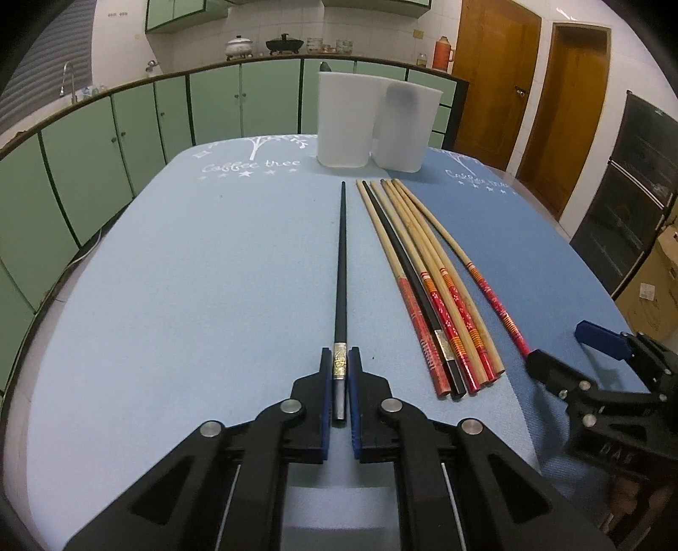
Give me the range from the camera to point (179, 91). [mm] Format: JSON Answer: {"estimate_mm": 1258}
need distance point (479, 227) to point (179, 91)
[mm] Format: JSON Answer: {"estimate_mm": 2212}
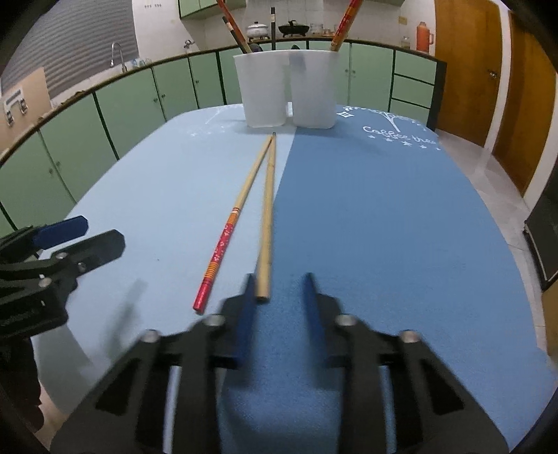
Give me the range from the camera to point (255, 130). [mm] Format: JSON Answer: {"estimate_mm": 298}
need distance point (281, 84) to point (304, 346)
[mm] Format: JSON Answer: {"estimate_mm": 307}
